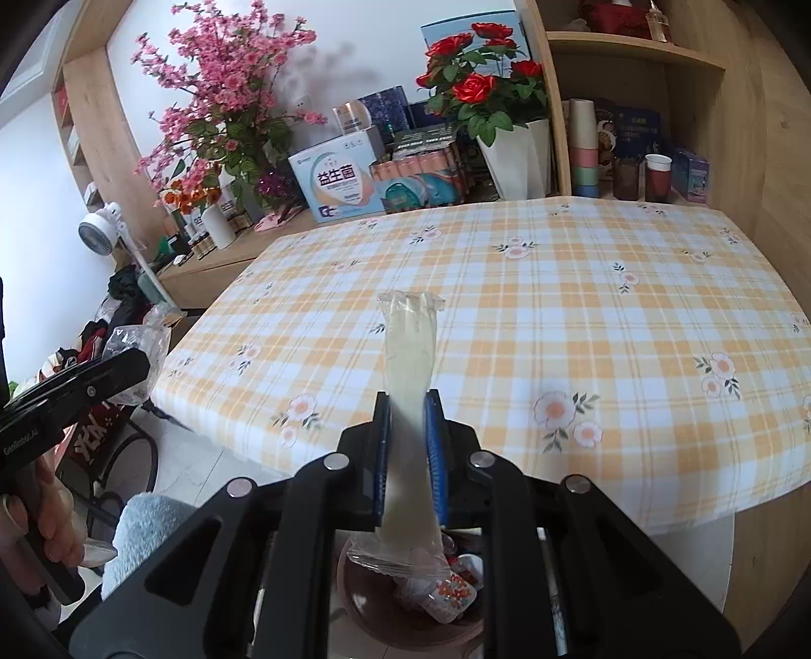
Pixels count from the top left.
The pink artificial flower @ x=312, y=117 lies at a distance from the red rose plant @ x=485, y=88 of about 654 mm.
